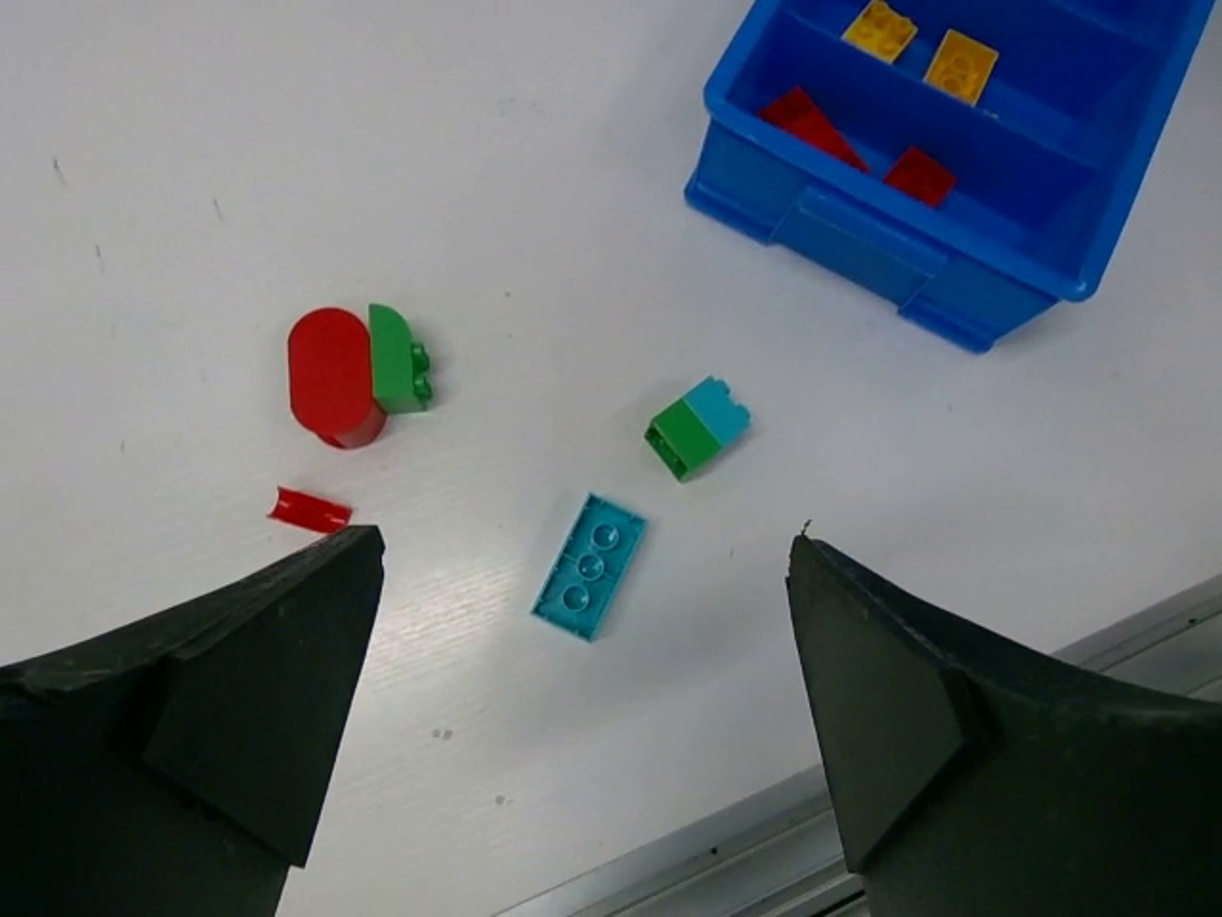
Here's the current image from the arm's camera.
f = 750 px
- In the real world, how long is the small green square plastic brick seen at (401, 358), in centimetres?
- 4.7 centimetres end to end.
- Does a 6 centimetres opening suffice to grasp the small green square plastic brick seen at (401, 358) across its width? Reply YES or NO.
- YES.
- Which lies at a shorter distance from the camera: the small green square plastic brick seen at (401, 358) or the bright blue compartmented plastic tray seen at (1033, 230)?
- Pretty sure it's the small green square plastic brick.
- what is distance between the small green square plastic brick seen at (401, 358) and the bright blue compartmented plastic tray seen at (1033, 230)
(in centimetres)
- approx 35.2 centimetres
